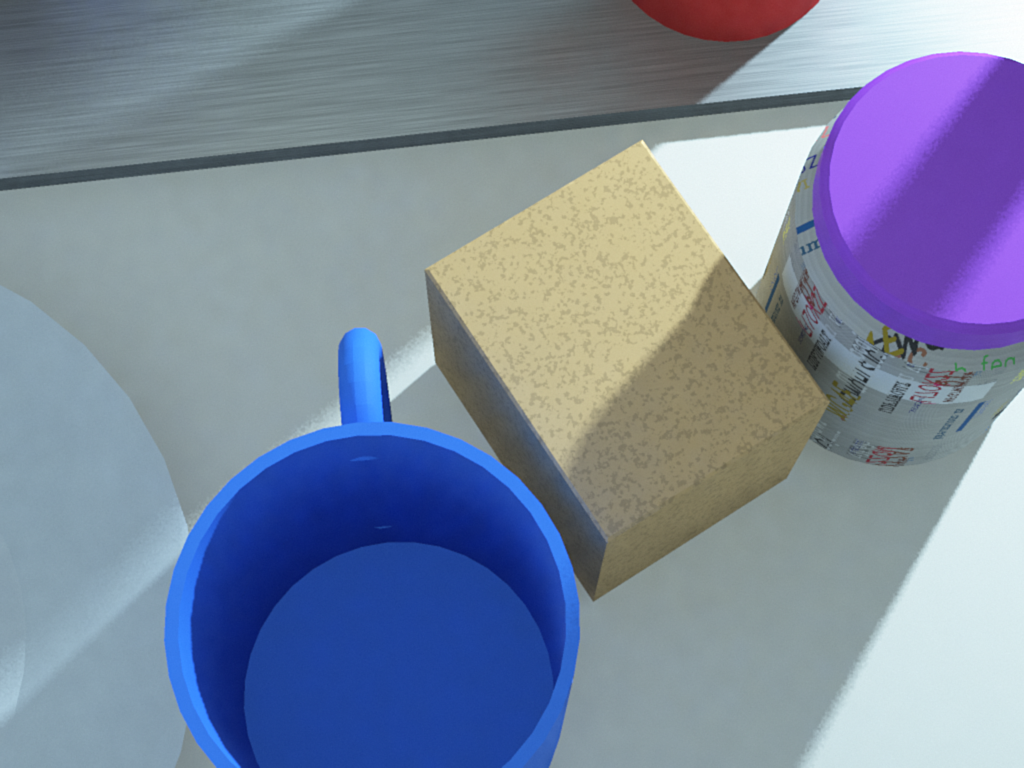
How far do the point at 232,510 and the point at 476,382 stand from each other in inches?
3.73

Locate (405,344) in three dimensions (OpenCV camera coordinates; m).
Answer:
(-0.030, -0.011, 0.558)

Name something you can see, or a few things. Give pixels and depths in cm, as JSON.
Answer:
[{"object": "jar", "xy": [909, 260], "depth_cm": 44.4}]

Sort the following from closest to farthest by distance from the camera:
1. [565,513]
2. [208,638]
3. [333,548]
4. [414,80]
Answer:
[208,638] < [565,513] < [333,548] < [414,80]

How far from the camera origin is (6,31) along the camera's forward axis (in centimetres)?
57.7

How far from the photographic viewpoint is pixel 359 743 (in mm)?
521

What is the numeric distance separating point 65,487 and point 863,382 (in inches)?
8.52

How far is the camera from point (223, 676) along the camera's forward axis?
485mm

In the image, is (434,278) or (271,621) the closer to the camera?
(434,278)

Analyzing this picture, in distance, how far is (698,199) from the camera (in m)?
0.571

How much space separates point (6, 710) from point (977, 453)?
0.276 metres

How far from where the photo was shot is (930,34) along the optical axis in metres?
0.577

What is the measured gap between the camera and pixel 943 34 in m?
0.577

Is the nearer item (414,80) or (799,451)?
(799,451)

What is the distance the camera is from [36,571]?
532 millimetres

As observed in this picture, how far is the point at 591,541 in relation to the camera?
0.482 meters

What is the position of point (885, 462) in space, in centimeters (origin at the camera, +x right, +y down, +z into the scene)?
(10.3, 2.2, 53.9)

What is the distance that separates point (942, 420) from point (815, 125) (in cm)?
11.9
